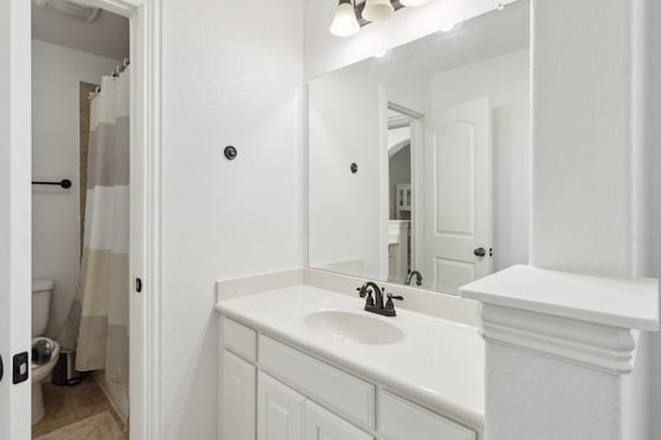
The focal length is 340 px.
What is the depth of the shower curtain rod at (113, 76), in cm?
191.0
